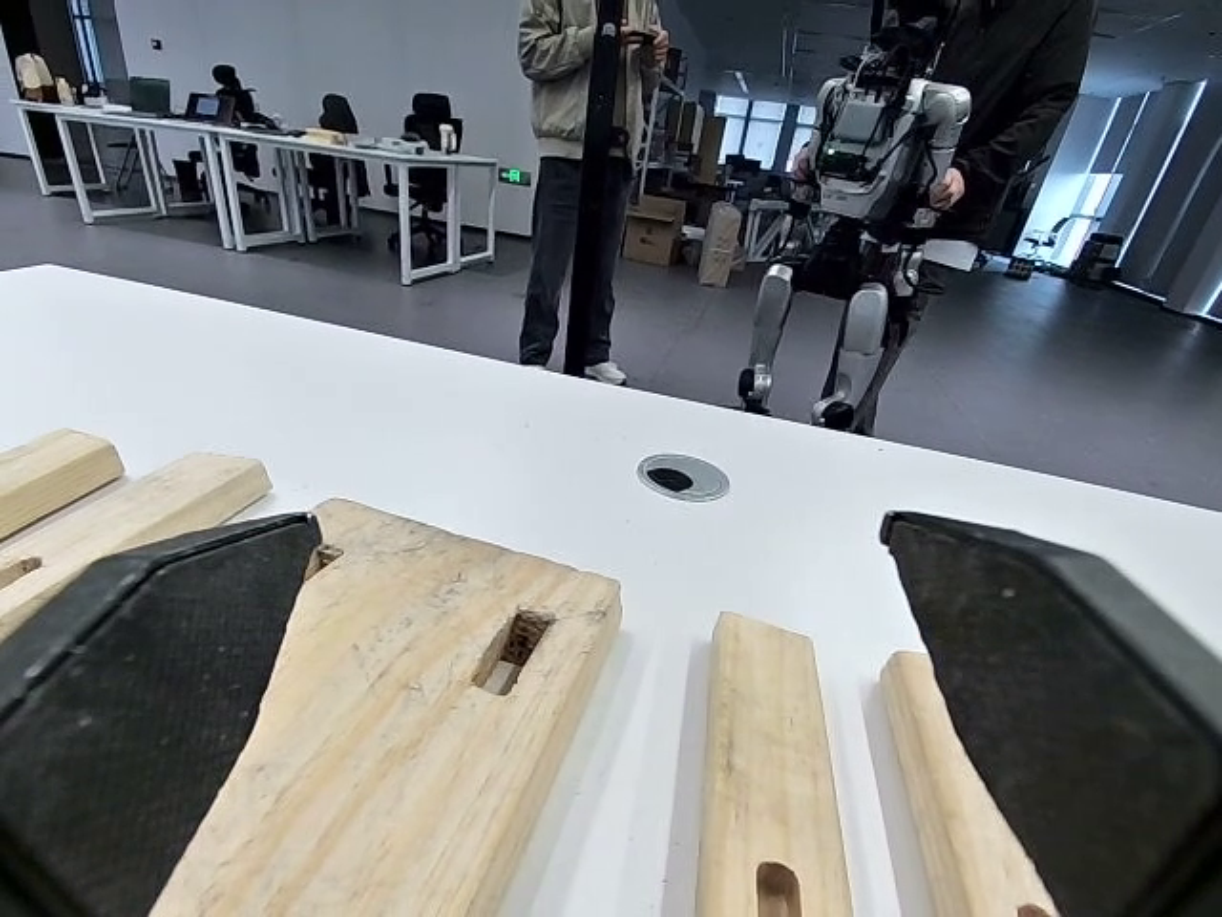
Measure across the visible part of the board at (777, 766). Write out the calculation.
Real size ~ 3.9 cm
Opposite edges: (705, 766), (831, 766)
Size in the image = 831 - 705 = 126 px
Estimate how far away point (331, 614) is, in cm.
19.9
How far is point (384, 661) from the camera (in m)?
0.185
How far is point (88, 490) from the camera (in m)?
0.279
